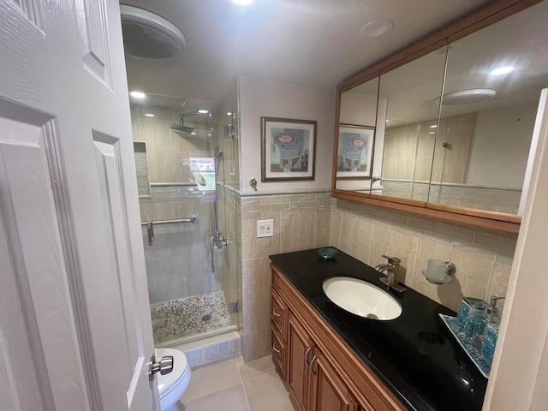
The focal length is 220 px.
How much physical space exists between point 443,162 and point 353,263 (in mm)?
844

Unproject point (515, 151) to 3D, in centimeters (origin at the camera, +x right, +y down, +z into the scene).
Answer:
(85, -19, 75)

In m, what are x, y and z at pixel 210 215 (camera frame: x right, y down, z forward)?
(-0.72, 0.11, 2.43)

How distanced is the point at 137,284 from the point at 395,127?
4.54 feet

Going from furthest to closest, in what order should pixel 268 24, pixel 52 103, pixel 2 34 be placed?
1. pixel 268 24
2. pixel 52 103
3. pixel 2 34

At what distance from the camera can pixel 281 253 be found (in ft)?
5.57

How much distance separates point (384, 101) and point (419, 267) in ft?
3.10

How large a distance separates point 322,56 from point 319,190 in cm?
90

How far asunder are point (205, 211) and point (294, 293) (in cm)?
151

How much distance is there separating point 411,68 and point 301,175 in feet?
2.87

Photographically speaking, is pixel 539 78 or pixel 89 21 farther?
pixel 539 78

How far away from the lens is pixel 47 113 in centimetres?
29

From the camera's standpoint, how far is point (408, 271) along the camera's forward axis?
1.22 meters

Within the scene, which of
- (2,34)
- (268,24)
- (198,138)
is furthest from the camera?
(198,138)

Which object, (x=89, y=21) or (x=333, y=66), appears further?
(x=333, y=66)

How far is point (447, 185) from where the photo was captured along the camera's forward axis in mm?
942

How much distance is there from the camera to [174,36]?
0.93 metres

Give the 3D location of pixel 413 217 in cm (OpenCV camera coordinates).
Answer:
(76, 6, 117)

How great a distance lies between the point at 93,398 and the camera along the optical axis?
38 cm

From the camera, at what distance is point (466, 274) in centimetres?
96

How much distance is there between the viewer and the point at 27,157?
0.27 metres

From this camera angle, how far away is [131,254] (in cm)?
61

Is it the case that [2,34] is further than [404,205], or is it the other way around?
[404,205]
